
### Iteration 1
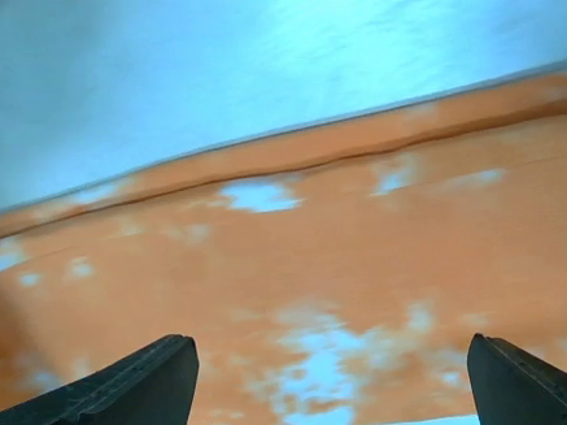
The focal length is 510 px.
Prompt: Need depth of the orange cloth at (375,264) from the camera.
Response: 11.1 inches.

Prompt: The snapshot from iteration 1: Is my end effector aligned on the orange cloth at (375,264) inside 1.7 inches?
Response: Nope.


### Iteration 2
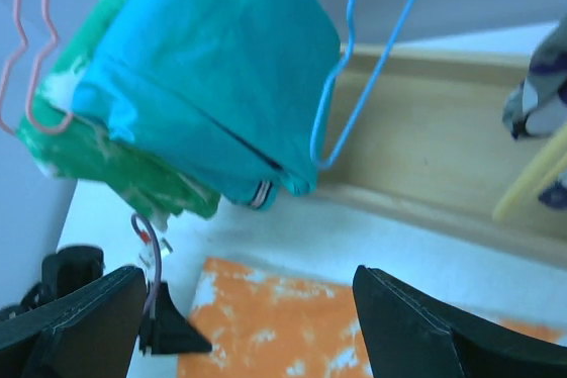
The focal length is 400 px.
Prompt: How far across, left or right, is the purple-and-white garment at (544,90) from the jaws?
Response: Right: 6.7 inches.

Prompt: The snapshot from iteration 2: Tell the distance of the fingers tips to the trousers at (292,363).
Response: 16.9 inches.

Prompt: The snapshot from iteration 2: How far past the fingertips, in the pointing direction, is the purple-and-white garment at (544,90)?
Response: 4.7 inches.

